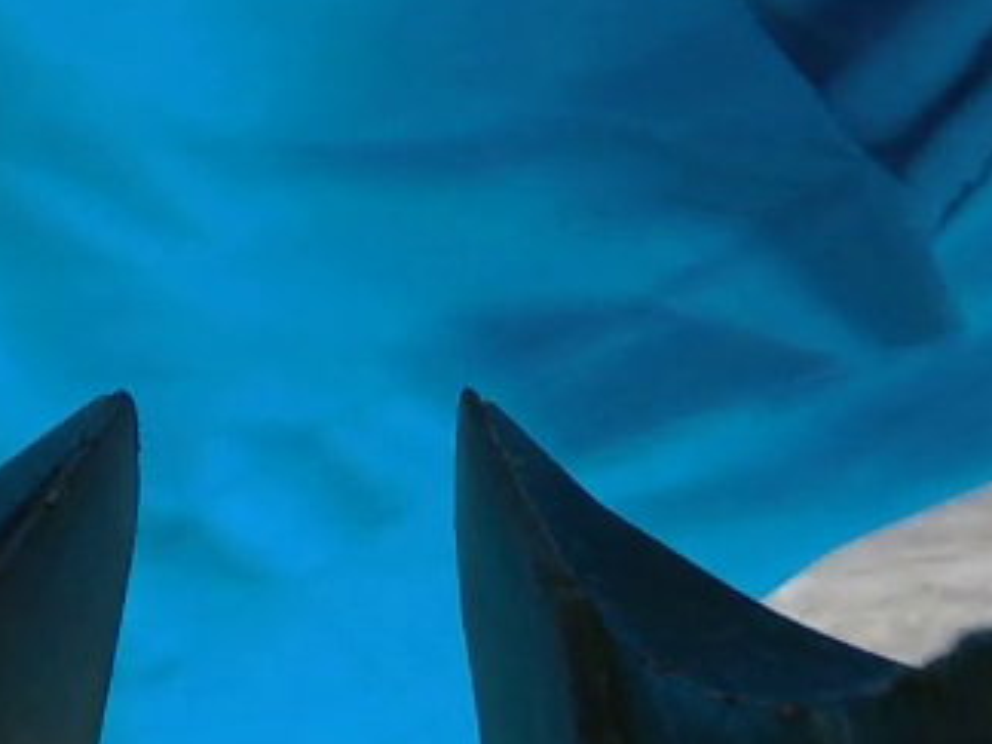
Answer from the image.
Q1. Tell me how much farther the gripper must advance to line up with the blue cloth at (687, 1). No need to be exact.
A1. 6 cm.

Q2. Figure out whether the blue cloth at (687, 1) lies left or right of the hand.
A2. Right.

